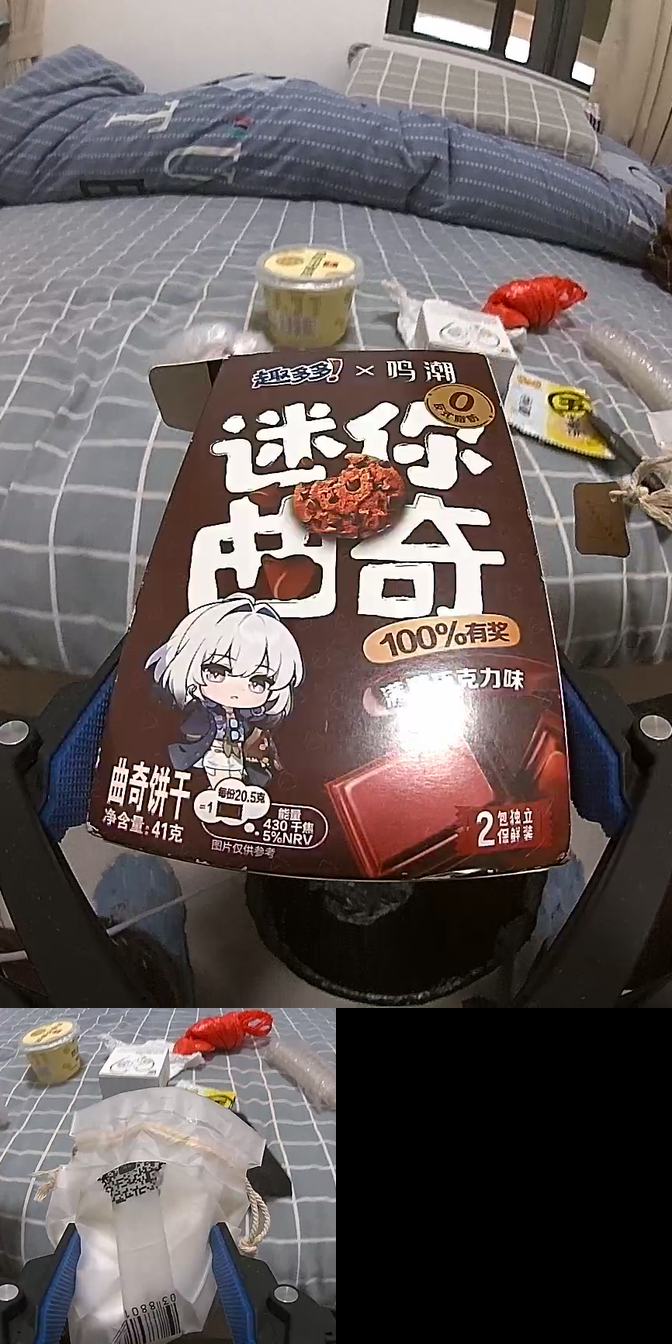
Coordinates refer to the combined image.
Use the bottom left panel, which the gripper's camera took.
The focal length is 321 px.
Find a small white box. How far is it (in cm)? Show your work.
Location: (134, 1068)
Edges: (98, 1074), (169, 1059)
Apparent size = √((169 - 98)² + (1074 - 1059)²) = 73 px
Physical size ≈ 8.6 cm
Depth = focal length · physical size / apparent size = 321 · 8.6 / 73 = 37.8 cm
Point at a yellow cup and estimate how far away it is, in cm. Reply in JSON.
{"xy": [52, 1050], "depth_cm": 38.3}
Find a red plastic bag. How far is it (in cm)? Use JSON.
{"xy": [223, 1031], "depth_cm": 42.4}
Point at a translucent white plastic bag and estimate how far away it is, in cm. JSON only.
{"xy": [152, 1200], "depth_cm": 11.8}
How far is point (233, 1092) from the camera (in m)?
0.367
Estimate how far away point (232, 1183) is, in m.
0.131
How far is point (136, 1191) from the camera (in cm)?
12.0
